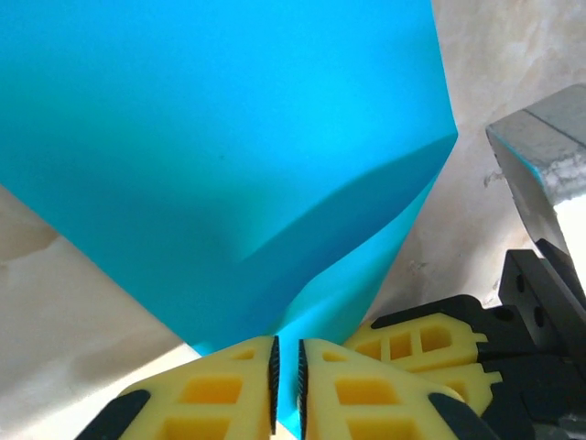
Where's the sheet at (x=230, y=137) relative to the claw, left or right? Left.
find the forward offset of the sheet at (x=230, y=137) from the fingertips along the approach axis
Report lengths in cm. About 1.7 cm.
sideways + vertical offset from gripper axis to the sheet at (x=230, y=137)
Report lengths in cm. 1.4 cm left; 5.2 cm up.
